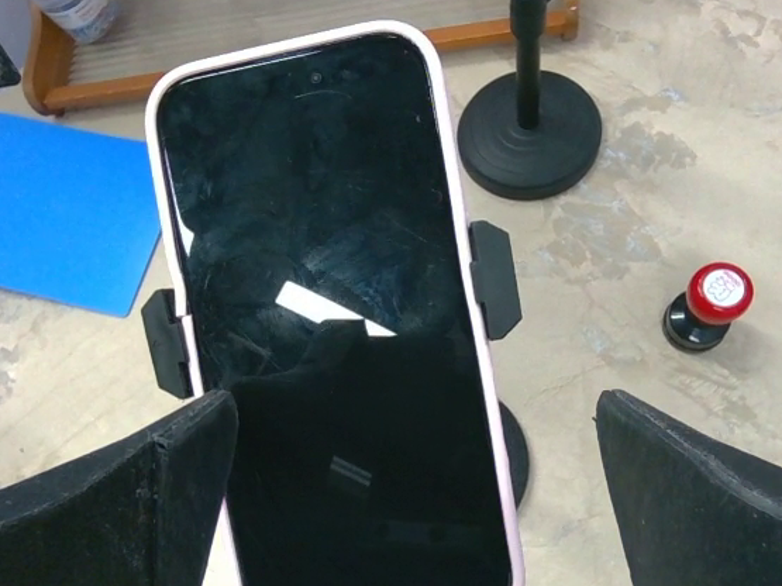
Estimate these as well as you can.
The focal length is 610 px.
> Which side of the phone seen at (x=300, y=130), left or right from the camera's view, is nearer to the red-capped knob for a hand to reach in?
right
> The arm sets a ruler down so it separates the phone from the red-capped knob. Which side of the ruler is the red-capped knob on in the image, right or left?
right
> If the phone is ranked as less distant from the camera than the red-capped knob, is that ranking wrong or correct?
correct
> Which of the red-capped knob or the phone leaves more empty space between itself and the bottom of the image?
the phone
